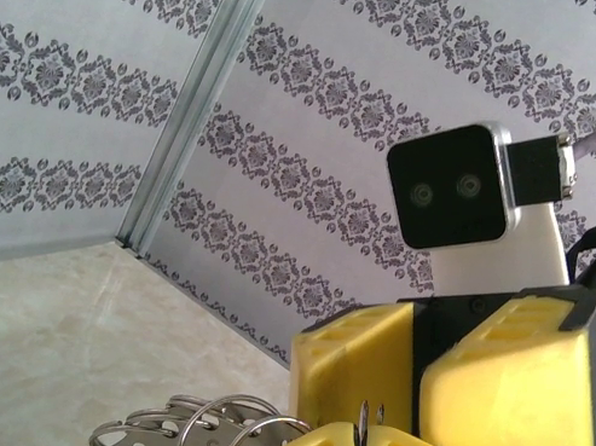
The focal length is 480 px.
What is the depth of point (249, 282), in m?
0.739
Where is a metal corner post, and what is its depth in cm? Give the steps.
Pixel: (184, 143)
Edge pixels: (176, 105), (205, 119)
Size in the image = sqrt((205 - 176)**2 + (119 - 105)**2) = 32 px
Actual size ~ 4.4 cm
Depth = focal length * actual size / size in the image = 480 * 4.4 / 32 = 66.0 cm
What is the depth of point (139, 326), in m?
0.551
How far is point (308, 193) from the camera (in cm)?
68.9
